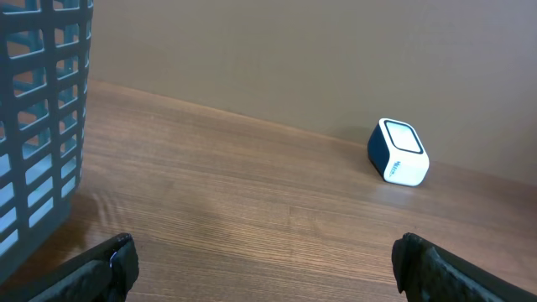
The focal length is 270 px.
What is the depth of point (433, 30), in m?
0.535
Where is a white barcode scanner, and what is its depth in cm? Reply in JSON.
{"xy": [396, 150], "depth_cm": 51.5}
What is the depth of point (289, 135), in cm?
59.1
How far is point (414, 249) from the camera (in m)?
0.088
